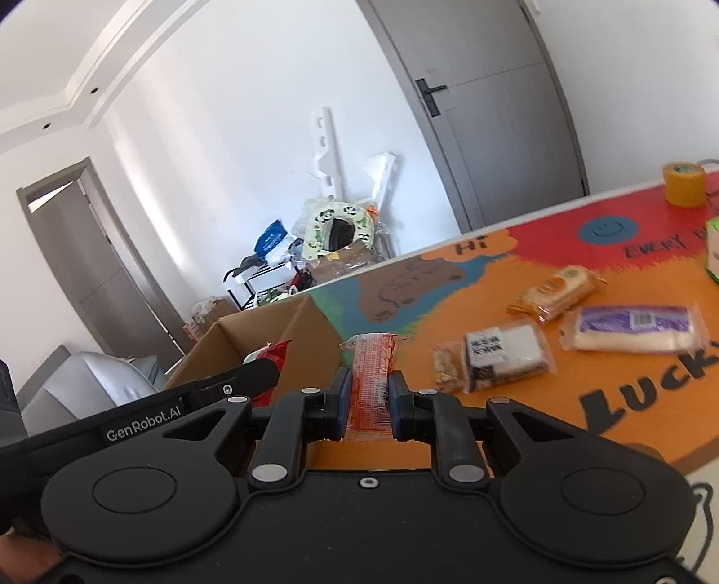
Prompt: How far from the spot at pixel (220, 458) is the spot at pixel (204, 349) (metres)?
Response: 0.356

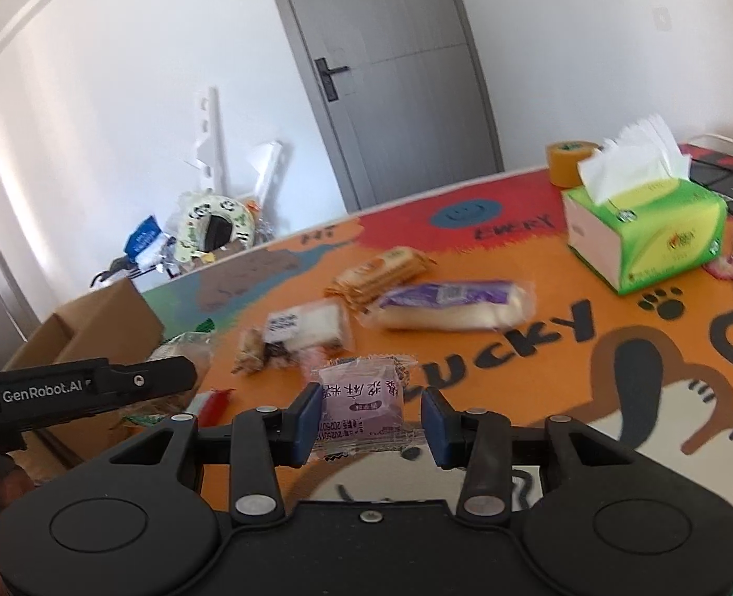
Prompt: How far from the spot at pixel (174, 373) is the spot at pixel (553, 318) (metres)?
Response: 0.253

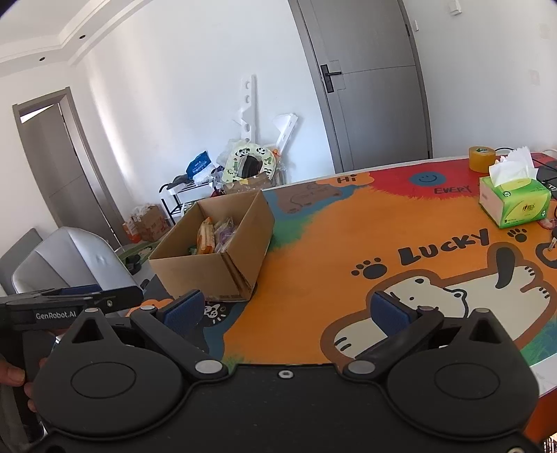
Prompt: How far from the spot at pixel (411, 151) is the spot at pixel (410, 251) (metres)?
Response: 1.894

